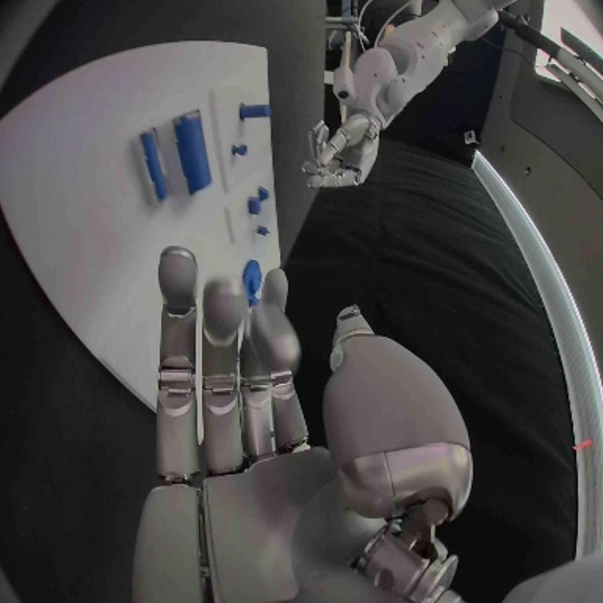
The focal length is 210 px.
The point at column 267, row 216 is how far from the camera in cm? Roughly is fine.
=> About 39 cm.
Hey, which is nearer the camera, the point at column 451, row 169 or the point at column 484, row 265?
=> The point at column 484, row 265.
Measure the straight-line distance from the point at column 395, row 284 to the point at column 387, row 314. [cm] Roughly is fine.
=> About 16 cm.
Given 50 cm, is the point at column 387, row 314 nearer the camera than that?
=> No.
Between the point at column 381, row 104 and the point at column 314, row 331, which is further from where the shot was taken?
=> The point at column 314, row 331.
